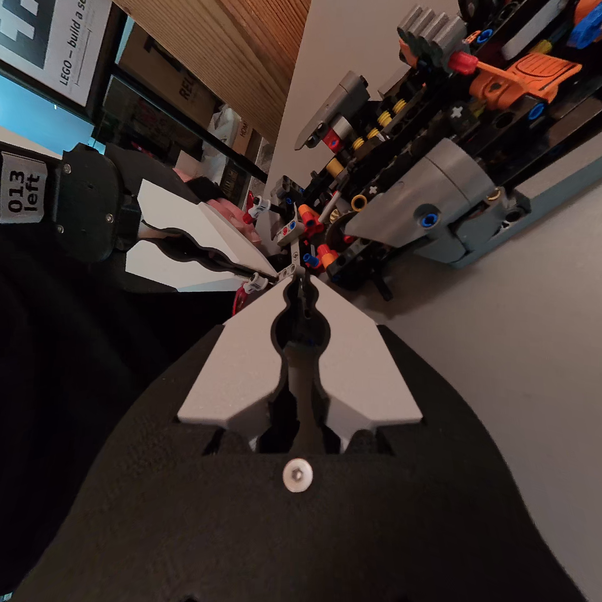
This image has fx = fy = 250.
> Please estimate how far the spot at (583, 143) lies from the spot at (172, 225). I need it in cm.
around 19.2 centimeters
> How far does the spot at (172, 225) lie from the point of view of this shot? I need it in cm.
around 15.8 centimeters
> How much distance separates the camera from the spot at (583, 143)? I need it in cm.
around 8.8 centimeters
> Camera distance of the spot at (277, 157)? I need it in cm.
around 26.0 centimeters
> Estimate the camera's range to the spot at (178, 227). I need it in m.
around 0.158 meters
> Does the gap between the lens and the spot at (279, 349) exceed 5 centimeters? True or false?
true
